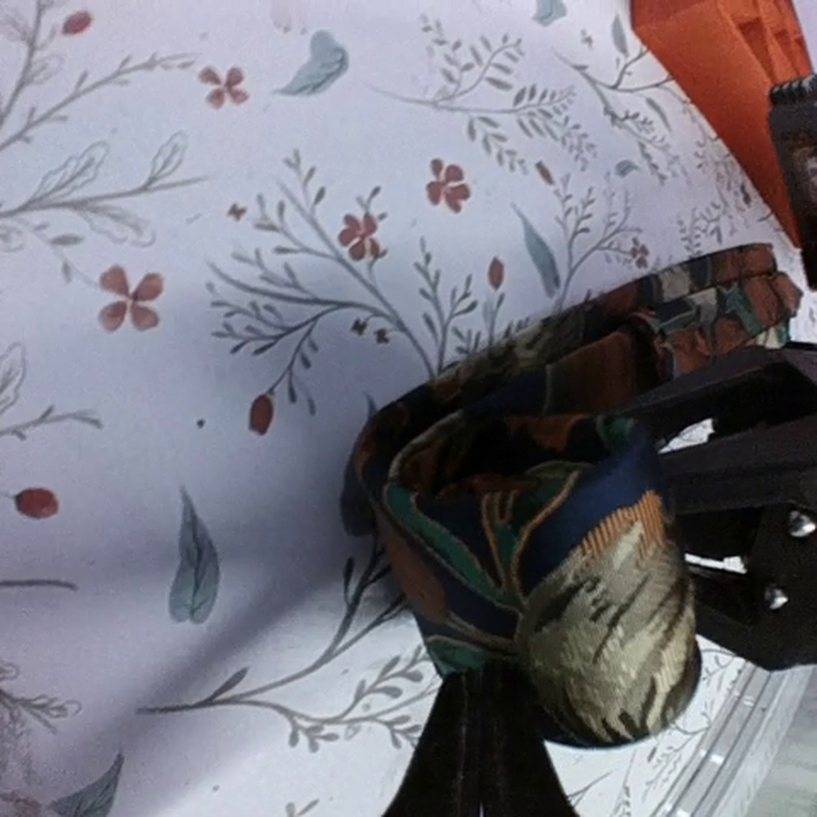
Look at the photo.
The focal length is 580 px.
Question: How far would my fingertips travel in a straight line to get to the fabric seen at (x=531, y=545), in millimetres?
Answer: 32 millimetres

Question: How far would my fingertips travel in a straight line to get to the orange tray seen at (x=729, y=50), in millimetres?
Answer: 316 millimetres

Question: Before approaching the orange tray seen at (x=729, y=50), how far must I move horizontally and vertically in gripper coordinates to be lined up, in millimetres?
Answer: 132 millimetres right, 147 millimetres up

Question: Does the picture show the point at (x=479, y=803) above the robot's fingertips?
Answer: no

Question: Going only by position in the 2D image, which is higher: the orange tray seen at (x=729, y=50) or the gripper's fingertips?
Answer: the orange tray seen at (x=729, y=50)

